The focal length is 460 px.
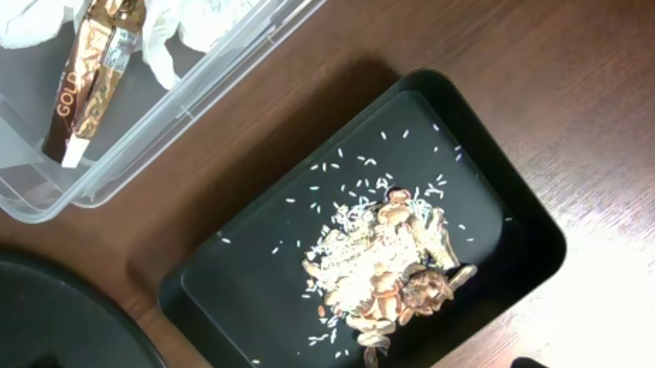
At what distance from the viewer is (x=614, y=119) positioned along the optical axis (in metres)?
0.395

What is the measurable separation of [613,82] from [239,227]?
320mm

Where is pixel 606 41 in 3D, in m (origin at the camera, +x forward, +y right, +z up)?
(0.389, 0.217, 0.111)

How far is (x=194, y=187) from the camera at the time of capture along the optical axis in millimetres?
368

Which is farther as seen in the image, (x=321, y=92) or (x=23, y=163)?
(x=321, y=92)

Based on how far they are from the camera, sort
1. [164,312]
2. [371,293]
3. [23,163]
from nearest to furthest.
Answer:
[23,163], [164,312], [371,293]

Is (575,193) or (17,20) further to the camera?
(575,193)

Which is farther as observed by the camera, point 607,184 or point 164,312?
point 607,184

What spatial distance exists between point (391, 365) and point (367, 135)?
193 mm

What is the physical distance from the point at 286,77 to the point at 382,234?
14.8 centimetres

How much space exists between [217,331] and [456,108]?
0.862ft

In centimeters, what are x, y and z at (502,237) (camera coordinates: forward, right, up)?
(39.0, 14.2, -4.4)

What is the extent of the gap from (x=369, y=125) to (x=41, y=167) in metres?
0.249

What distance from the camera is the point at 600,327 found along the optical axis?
41.0 centimetres

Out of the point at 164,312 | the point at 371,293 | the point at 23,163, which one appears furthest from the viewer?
the point at 371,293

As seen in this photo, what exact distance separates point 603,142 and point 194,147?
0.331m

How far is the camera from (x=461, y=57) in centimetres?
38.0

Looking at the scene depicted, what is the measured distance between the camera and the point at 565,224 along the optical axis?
39.9cm

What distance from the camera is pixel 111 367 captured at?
0.370m

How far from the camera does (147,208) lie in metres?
0.366

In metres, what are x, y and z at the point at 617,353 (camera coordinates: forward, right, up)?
(0.413, 0.250, -0.147)

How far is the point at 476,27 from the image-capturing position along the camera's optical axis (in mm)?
379

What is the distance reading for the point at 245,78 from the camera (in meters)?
0.365
